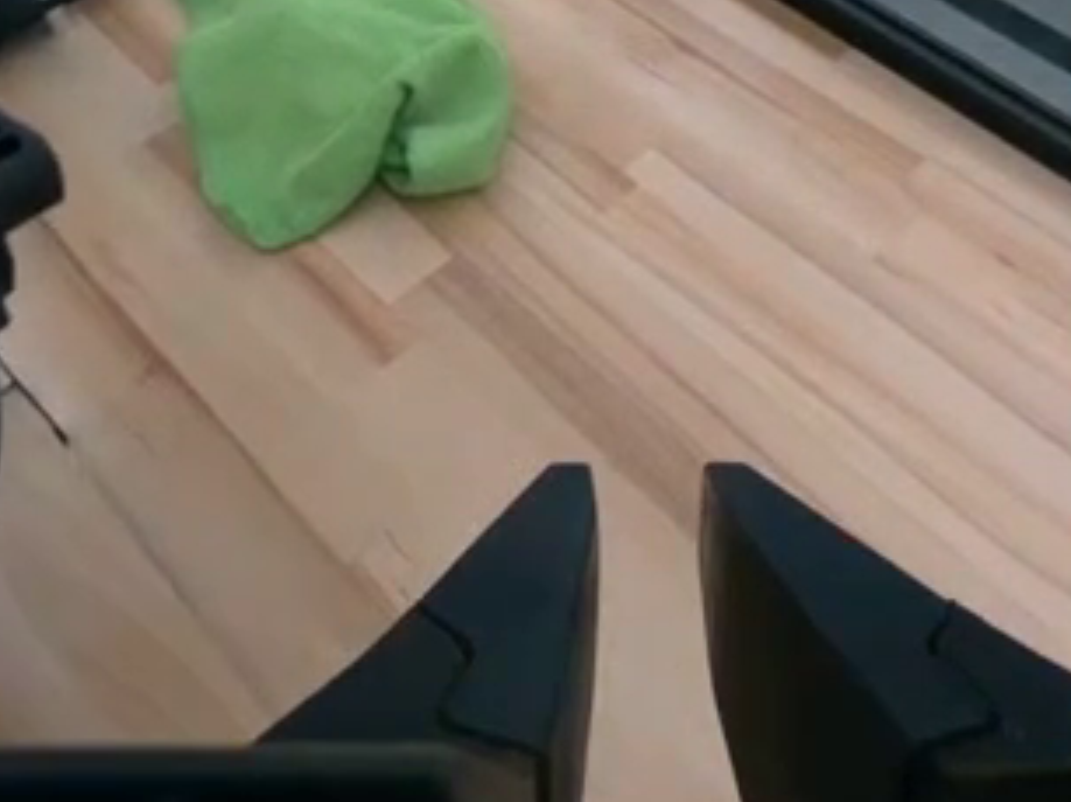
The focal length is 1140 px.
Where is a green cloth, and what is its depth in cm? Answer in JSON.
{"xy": [341, 71], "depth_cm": 57.3}
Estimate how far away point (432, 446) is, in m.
0.497
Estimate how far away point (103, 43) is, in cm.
65.4
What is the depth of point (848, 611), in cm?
7.6
